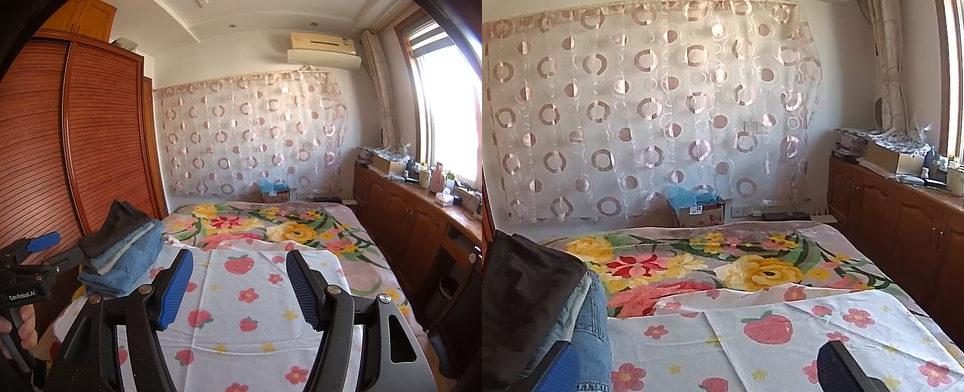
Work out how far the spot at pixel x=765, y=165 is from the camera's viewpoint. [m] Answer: Around 2.24 m.
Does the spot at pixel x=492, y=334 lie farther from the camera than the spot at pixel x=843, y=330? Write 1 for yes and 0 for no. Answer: 0
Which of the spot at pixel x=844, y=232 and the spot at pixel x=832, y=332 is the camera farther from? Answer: The spot at pixel x=844, y=232.
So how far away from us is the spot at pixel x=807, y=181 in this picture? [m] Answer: Around 2.34 m.
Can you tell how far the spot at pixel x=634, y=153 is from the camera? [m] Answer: Around 2.05 m.
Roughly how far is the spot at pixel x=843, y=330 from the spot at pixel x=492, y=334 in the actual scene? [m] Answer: Around 0.46 m.
